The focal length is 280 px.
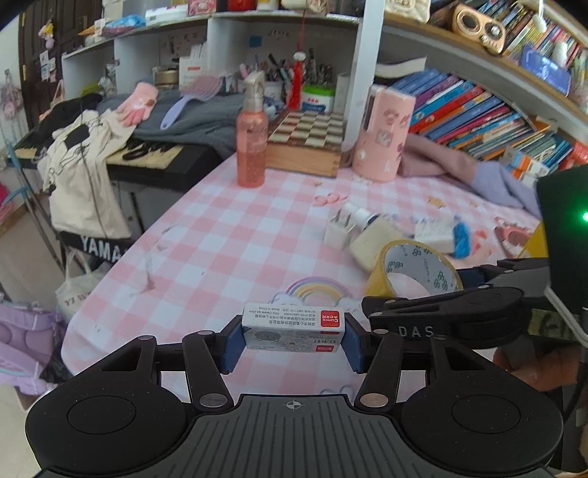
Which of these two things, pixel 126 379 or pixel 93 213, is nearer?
pixel 126 379

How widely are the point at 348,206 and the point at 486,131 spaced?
0.529m

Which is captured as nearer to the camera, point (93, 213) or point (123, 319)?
point (123, 319)

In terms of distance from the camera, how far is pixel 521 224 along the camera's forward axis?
1.467 ft

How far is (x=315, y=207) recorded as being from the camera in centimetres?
37.7

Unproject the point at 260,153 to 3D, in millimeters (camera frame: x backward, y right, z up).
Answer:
(-364, -49, 141)

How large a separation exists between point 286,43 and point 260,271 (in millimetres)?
801

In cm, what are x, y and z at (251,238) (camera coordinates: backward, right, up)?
(-31.6, -5.1, 1.8)

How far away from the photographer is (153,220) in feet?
3.481

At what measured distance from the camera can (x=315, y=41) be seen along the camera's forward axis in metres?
0.659

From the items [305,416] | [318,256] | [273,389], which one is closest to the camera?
[305,416]

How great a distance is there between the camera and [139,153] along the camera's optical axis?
434mm

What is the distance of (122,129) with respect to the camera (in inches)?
18.75

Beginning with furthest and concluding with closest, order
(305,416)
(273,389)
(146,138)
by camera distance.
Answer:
1. (146,138)
2. (273,389)
3. (305,416)

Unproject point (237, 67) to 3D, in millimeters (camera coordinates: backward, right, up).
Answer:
(-706, -182, 584)

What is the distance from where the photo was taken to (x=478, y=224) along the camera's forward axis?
1.341ft

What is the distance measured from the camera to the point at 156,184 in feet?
1.415

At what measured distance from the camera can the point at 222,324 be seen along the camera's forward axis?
230 mm

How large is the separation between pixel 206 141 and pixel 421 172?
419 millimetres

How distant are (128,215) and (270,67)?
0.826 metres

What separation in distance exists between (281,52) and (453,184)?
65.9 centimetres

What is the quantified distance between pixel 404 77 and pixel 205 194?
0.542 meters

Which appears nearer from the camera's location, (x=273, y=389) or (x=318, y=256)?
(x=273, y=389)
